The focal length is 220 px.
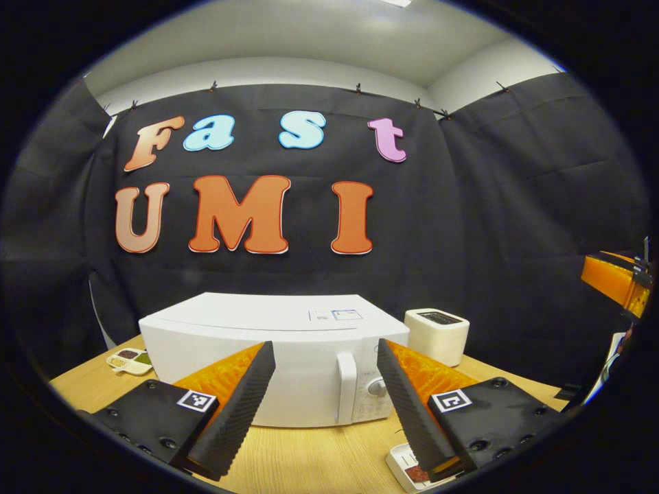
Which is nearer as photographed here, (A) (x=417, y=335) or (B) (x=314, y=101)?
(A) (x=417, y=335)

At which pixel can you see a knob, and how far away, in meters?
(376, 385), 0.233 meters

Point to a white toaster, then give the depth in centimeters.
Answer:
[437,335], 45.4 centimeters

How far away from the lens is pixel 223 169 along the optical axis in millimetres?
694

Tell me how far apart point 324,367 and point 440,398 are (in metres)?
0.21

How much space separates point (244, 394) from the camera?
0.08m

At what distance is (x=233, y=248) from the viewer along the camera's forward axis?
0.68 meters

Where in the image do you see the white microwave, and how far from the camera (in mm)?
(305, 375), 238 mm

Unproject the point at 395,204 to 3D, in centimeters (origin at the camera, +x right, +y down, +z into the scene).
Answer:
(26.6, -19.8, 84.6)

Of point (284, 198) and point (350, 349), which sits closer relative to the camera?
point (350, 349)

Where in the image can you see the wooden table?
[309,459]

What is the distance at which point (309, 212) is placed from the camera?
75.7cm

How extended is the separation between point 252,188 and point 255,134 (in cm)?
28.4

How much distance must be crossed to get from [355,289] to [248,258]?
39.9cm

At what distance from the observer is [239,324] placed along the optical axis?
0.28 m

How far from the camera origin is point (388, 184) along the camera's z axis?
0.85 m

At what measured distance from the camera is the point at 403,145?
896 millimetres

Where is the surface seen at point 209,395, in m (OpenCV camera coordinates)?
(-0.053, 0.076, 0.065)

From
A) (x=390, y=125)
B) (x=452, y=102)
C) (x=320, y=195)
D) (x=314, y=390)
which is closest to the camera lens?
(x=314, y=390)

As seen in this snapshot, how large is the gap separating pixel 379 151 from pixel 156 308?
1.16 metres

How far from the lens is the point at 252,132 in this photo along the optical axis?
737 millimetres
